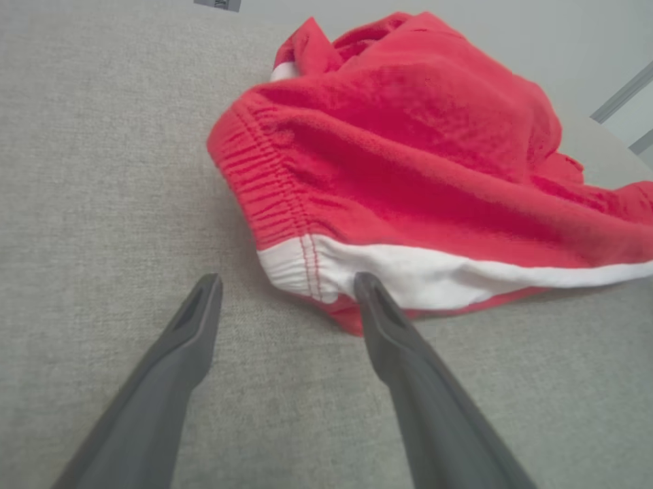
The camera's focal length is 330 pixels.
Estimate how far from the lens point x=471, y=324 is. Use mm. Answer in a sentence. Its depth is about 165 mm.
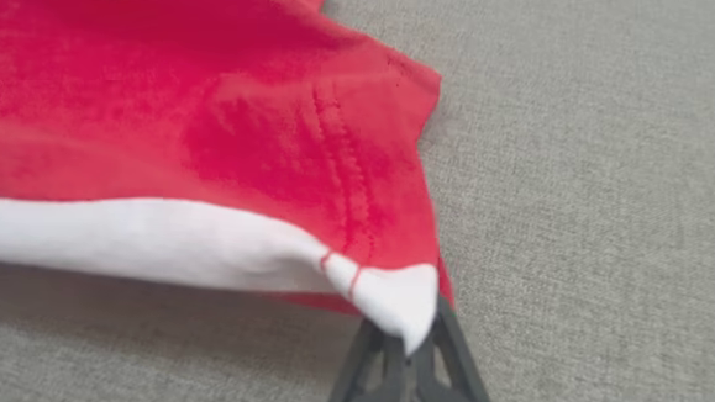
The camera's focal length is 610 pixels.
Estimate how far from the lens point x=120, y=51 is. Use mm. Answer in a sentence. Its depth is about 181 mm.
